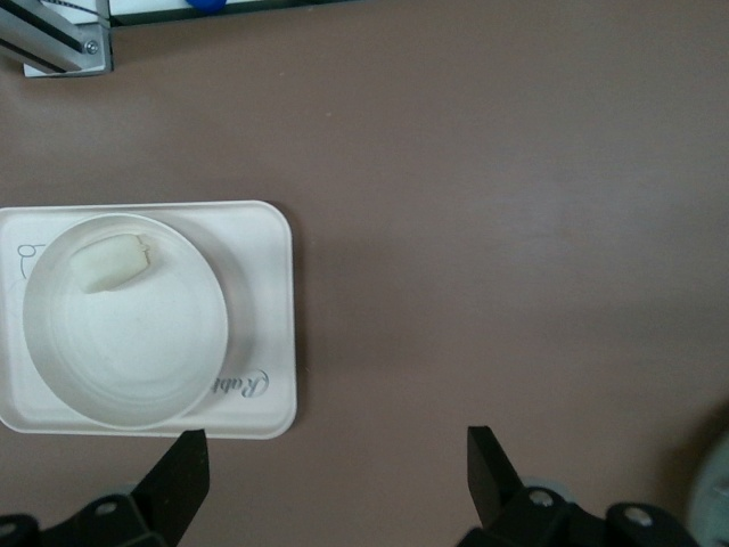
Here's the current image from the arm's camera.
Please determine how far apart pixel x=388, y=349 and pixel x=123, y=399 are. Use centimetres. Return JSON.
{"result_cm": 26.6}
Is pixel x=256, y=52 less than 90 cm out from the lens? Return JSON.
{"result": true}
Checking: how far is pixel x=123, y=399 from my camera right now (centimetres)? Return JSON.
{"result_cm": 42.9}
Estimate the distance that separates pixel x=256, y=52 and pixel x=515, y=449. Use centimetres. Return JSON.
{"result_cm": 42.9}
How far is pixel x=410, y=415 from me, looking through this camera (centimetres)? Return JSON.
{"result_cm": 40.7}
How far away does pixel x=85, y=114 sit from the point where this was shot (centimetres)? Return JSON.
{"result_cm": 41.3}
